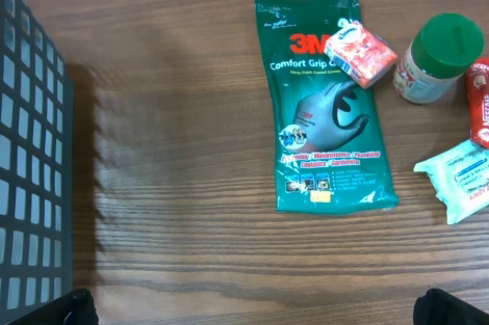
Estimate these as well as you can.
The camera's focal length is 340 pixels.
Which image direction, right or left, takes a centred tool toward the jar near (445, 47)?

right

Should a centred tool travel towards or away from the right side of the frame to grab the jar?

towards

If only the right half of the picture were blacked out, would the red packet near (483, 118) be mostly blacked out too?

yes

